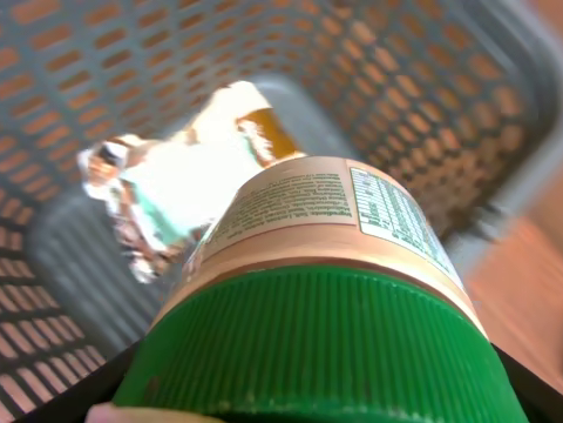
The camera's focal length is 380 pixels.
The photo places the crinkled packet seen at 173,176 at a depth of 381 millimetres.
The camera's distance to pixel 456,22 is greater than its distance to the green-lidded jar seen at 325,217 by 215 millimetres.
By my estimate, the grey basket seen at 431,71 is 343 millimetres from the camera.
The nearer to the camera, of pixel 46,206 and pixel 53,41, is pixel 53,41.
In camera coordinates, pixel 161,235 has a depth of 384 millimetres.
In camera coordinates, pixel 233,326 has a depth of 63 millimetres.
